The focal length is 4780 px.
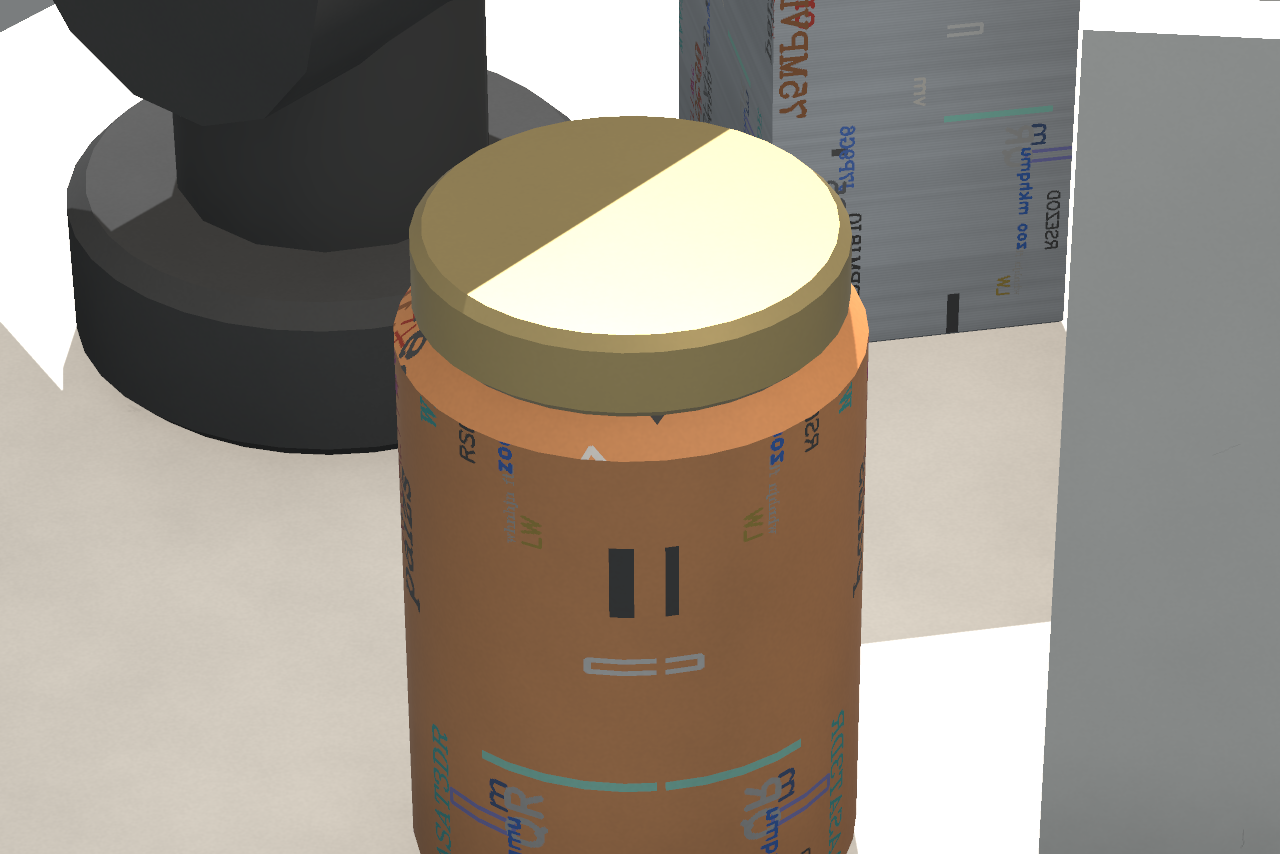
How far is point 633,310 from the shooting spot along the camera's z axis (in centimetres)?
73.5

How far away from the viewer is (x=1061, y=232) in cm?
95.0

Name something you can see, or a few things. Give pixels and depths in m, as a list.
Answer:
- jar (632, 497): 0.740 m

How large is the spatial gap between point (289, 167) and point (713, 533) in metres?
0.193

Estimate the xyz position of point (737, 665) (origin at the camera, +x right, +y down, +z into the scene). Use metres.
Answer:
(0.016, 0.038, 0.763)

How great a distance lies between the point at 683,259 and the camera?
747 millimetres

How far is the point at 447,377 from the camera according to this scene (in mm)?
750

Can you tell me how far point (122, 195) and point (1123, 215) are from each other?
0.270 m

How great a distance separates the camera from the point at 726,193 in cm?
76.4

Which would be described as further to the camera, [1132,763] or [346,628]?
[346,628]

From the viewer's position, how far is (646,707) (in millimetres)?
763

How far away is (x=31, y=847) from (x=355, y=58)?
164mm

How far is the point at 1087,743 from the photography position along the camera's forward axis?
0.790 meters

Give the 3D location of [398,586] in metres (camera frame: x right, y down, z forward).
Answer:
(-0.045, 0.030, 0.888)

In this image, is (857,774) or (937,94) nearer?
(857,774)

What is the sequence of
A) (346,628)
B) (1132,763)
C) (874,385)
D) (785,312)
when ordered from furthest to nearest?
(874,385), (346,628), (1132,763), (785,312)

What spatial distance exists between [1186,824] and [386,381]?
196mm

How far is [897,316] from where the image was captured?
0.953m
